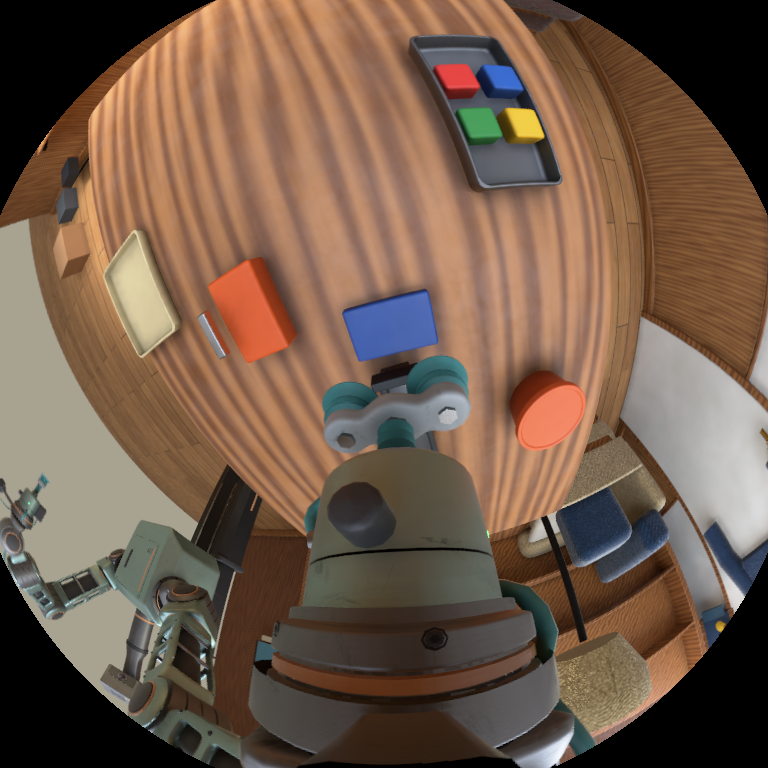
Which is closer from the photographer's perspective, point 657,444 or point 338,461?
point 338,461

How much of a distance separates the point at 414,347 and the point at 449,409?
16.8 centimetres

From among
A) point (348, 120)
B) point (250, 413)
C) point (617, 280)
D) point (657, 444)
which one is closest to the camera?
point (348, 120)

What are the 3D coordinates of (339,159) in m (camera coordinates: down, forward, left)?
(-0.215, 0.172, 0.043)

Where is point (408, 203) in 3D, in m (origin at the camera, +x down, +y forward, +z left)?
(-0.173, 0.199, -0.023)

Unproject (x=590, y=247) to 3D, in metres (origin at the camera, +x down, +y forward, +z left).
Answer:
(-0.166, 0.202, -0.251)

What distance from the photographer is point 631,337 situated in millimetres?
1071

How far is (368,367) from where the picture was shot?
0.294 metres

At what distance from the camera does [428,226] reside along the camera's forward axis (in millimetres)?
211

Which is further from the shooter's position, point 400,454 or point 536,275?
point 536,275

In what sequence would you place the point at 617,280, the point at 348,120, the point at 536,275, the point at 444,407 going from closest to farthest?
the point at 444,407, the point at 348,120, the point at 536,275, the point at 617,280

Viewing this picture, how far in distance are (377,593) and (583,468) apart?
4.249 ft

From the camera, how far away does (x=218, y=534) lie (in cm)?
59.5

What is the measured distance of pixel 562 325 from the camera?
0.851 feet

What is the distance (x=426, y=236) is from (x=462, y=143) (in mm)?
103

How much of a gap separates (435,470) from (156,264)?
38.2cm

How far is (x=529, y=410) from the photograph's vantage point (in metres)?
0.260

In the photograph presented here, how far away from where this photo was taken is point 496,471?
0.402 meters

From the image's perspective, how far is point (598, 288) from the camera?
228mm

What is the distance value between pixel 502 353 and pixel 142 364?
2039 mm

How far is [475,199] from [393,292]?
5.21 inches

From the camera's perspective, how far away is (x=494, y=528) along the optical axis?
0.538 m
